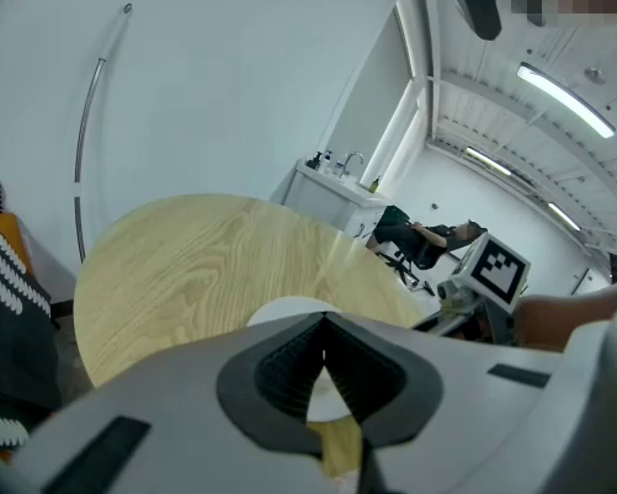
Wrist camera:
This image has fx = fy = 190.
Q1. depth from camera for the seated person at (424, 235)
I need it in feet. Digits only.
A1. 5.4

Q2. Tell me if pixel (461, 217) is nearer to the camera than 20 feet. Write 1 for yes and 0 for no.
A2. 1

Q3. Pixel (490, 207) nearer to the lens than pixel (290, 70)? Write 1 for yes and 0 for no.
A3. 0

